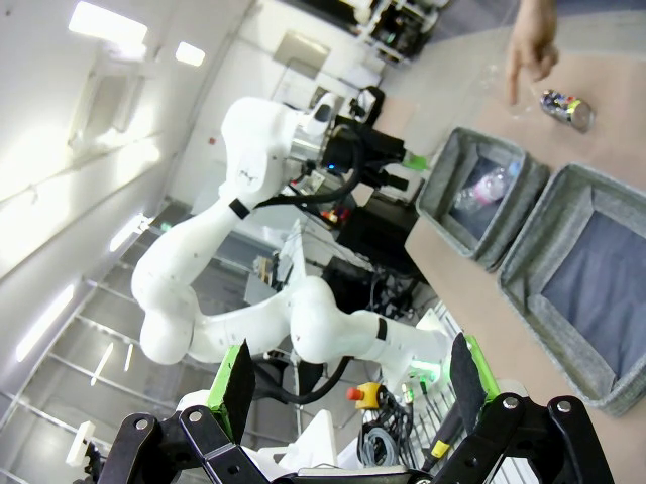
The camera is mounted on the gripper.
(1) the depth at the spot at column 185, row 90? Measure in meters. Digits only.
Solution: 4.09
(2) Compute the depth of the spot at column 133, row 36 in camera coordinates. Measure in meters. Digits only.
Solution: 2.19
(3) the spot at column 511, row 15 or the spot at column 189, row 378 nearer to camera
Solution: spot at column 511, row 15
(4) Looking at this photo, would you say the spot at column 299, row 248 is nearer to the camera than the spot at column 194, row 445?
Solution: no
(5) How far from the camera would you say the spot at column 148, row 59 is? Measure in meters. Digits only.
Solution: 2.68
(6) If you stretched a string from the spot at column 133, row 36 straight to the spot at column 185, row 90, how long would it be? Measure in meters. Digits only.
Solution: 1.96
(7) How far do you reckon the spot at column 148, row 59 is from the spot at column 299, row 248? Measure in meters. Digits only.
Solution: 2.20
